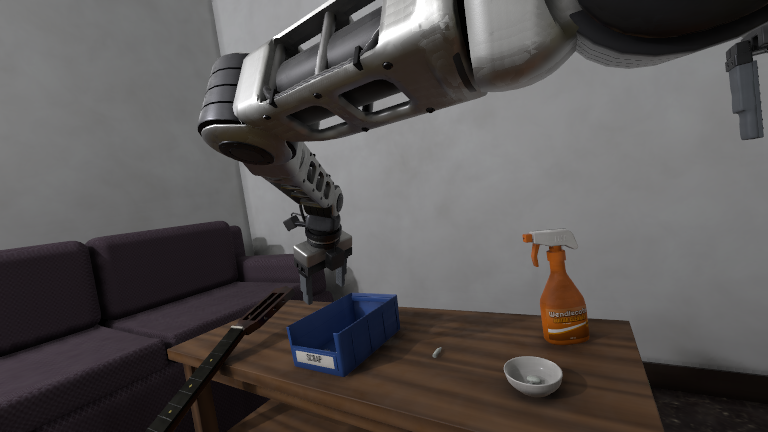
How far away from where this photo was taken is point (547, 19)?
0.128 m

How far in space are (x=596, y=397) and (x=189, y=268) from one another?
1.700 metres

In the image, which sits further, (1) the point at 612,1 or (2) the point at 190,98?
(2) the point at 190,98

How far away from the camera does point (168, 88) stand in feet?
6.188

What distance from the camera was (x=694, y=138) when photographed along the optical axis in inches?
39.53

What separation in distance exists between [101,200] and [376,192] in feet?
4.466

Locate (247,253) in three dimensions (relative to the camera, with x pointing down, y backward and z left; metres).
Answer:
(0.261, -2.213, 0.949)

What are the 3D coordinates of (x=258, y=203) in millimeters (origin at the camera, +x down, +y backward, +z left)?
(-85, -2165, 854)

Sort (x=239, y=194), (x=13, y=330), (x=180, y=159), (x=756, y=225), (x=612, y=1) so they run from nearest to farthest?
(x=612, y=1)
(x=756, y=225)
(x=13, y=330)
(x=180, y=159)
(x=239, y=194)

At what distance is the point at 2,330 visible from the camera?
3.508 ft

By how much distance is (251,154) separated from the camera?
0.291 m

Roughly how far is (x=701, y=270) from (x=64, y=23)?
9.277 feet

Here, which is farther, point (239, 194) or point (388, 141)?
point (239, 194)

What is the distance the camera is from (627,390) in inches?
18.44

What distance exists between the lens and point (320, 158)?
182.7 centimetres

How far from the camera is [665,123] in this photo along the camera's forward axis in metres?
1.036

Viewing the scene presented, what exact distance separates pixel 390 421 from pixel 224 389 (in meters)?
0.914

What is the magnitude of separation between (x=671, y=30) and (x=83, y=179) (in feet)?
6.867

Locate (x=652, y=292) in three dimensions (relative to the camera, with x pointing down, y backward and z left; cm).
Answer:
(26.6, -110.5, -93.2)

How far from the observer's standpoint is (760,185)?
942 millimetres

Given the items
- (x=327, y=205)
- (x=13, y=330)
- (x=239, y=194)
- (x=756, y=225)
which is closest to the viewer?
(x=327, y=205)

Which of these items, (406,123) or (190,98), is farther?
(190,98)

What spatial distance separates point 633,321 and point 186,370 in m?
1.484
